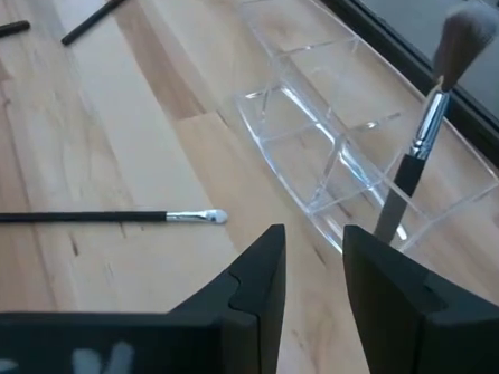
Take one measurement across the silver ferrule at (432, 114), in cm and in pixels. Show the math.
Real size ~ 3.4 cm
Edge pixels: (417, 158), (441, 91)
Size in pixels = sqrt((441 - 417)**2 + (158 - 91)**2) = 71 px
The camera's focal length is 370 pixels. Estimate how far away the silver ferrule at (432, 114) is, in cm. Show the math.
Distance = focal length * real size / size in pixels = 370 * 3.4 / 71 = 17.7 cm
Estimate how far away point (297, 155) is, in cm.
27.1
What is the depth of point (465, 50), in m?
0.158
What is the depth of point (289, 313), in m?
0.201
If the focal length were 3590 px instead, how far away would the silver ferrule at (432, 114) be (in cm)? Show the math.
Distance = focal length * real size / size in pixels = 3590 * 3.4 / 71 = 171.9 cm
